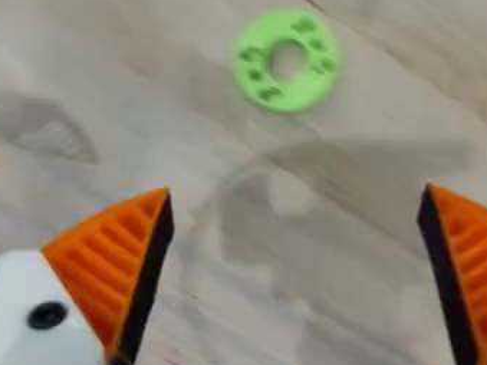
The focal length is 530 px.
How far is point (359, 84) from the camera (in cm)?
46.5
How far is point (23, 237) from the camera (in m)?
0.466
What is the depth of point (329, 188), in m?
0.468
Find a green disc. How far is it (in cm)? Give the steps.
Location: (283, 26)
Endpoints: (234, 61), (339, 61)
Size in the image = 339 - 234 = 105 px
Actual size ≈ 8.9 cm
Distance = focal length · actual size / size in the image = 530 · 8.9 / 105 = 44.9 cm
